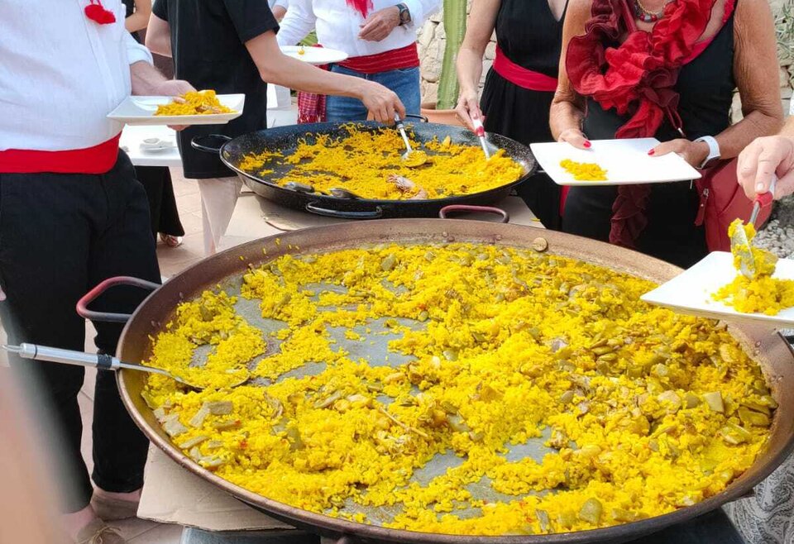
So how far away from us is the white rectangular plate at <615, 163> in this picture? Report lengths in metres. Just the number.
1.63
Tell me how far into the scene the red handbag sits, measured from the camera. Report lengths in metres. Just the number.
1.64
Range to the paella rice dish at <461, 392>? Report lengths in metres. Just the number.
1.29
depth of the white trousers at <217, 208> relative to point <107, 206>, how much more
Report lengths in metres. Just the number.
0.52
Find the depth of the small paella pan at <374, 169>. Report lengths in metres. Just the number.
1.96
Tell me how far into the scene point <584, 303> sits, measured from the camera. Report lengths in metres. Just the number.
1.47
am i right that point <521, 97> is further from camera than the serving spoon at <741, 235>
Yes
So how far away from us is point <584, 293> in this picture? Report lengths in metres. Just the number.
1.49
